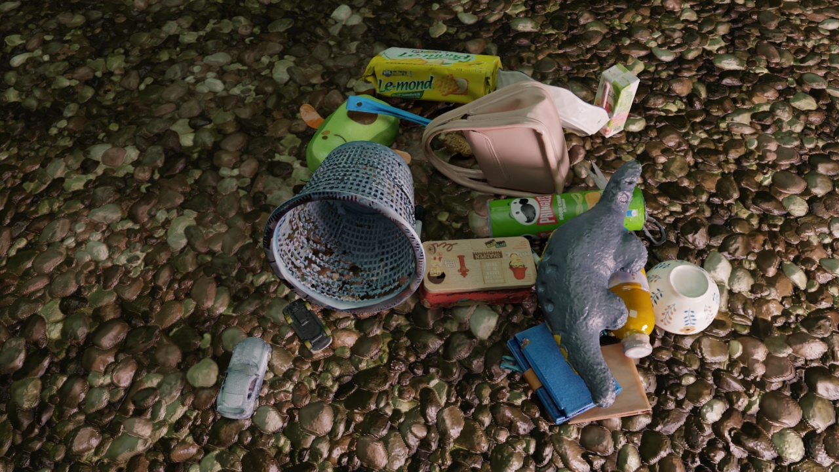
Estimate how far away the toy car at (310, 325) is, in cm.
89.0
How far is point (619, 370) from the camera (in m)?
0.824
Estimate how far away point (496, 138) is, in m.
0.913
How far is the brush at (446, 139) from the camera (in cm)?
101.9
